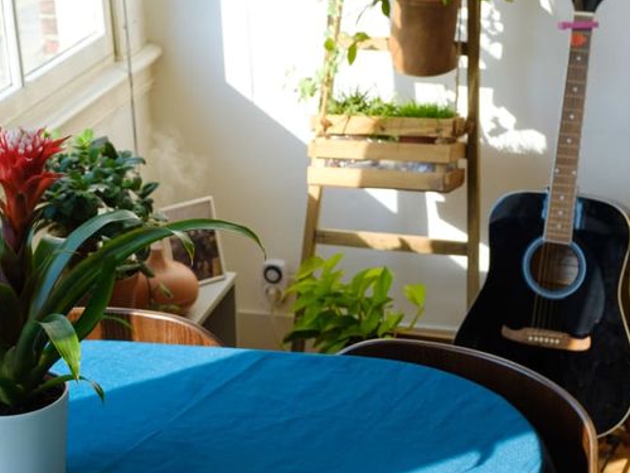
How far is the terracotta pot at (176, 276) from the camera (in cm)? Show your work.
Edge pixels: (169, 239), (169, 311)
Real size ≈ 16.6 cm
Size in pixels = 311 − 239 = 72 px
Focal length ≈ 1320 px
Distance = focal length × real size / size in pixels = 1320 × 16.6 / 72 = 304.3 cm
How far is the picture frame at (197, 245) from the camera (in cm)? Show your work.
Edge pixels: (185, 201), (204, 284)
Real size ≈ 22.4 cm
Size in pixels = √((204 − 185)² + (284 − 201)²) = 85 px
Distance = focal length × real size / size in pixels = 1320 × 22.4 / 85 = 347.9 cm
